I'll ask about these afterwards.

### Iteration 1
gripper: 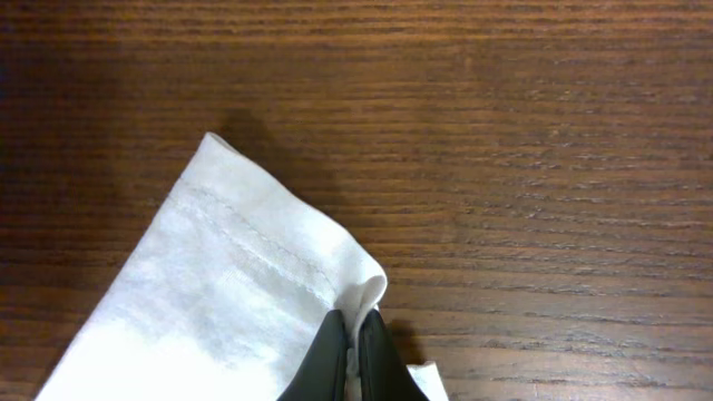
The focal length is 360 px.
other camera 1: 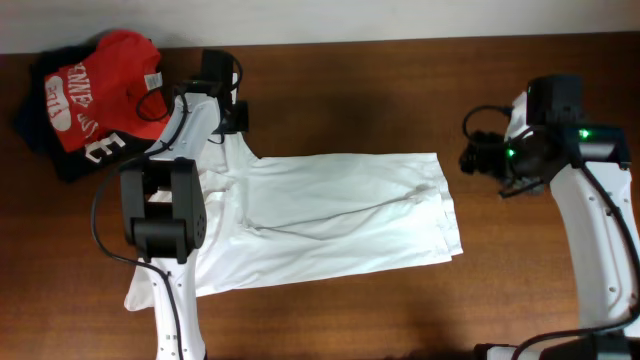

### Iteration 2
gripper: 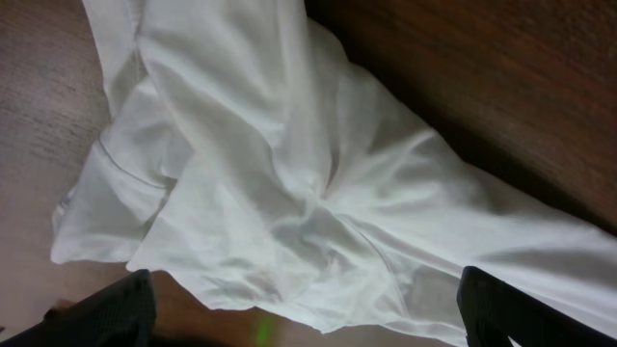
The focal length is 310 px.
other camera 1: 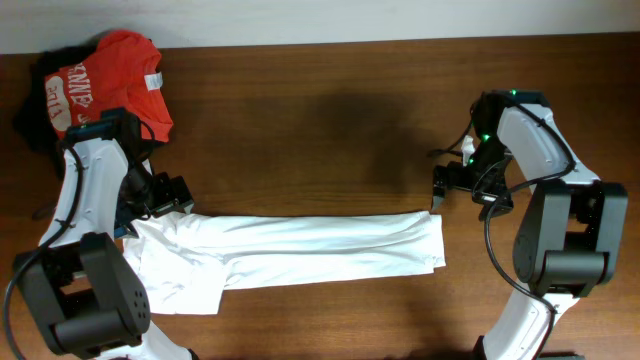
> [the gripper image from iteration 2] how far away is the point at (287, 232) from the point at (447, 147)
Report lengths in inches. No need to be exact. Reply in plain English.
About 4 inches apart.
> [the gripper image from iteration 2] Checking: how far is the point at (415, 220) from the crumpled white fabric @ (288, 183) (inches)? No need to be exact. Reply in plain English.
Somewhere around 3 inches.
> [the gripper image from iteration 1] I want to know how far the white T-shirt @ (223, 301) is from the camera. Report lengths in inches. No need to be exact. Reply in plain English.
4 inches.
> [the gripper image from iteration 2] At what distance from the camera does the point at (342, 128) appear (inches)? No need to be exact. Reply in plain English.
I'd say 6 inches.
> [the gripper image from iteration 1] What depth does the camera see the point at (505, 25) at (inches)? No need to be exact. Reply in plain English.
Around 4 inches.
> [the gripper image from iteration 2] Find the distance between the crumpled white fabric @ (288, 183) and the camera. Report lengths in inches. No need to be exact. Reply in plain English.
It's about 6 inches away.
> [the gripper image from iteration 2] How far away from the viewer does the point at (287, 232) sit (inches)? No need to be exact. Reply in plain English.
7 inches or so.
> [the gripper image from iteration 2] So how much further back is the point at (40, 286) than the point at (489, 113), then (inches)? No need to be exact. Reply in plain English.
Something like 4 inches.
